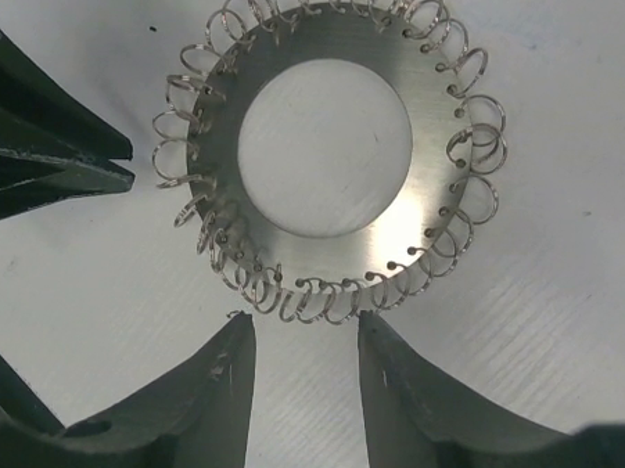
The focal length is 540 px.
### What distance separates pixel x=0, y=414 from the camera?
Pixel x=0, y=414 is at a depth of 29.8 cm.

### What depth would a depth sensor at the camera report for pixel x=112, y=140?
Pixel x=112, y=140 is at a depth of 25.0 cm.

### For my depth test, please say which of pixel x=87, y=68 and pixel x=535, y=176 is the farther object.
Of pixel x=87, y=68 and pixel x=535, y=176, the one with the larger depth is pixel x=87, y=68.

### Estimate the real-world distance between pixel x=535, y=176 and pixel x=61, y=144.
From pixel x=535, y=176 to pixel x=61, y=144 it is 20.0 cm.

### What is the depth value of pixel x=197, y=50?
The scene depth at pixel x=197, y=50 is 28.0 cm.

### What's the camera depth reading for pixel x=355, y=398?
Pixel x=355, y=398 sits 25.3 cm from the camera.

